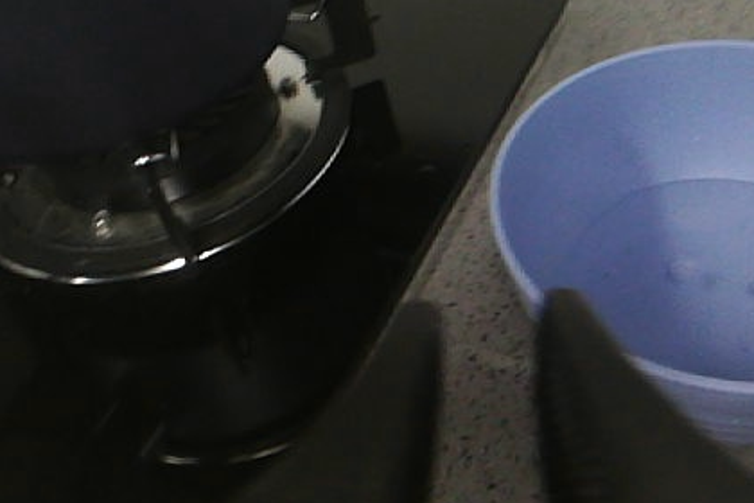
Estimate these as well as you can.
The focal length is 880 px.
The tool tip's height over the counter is 0.166 m.
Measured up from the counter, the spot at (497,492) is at 0.000 m.
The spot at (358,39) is 0.029 m above the counter.
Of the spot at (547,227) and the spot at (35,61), the spot at (547,227) is lower.
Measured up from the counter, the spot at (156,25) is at 0.110 m.
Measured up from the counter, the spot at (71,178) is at 0.035 m.
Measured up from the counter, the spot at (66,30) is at 0.119 m.
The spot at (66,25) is 0.121 m above the counter.
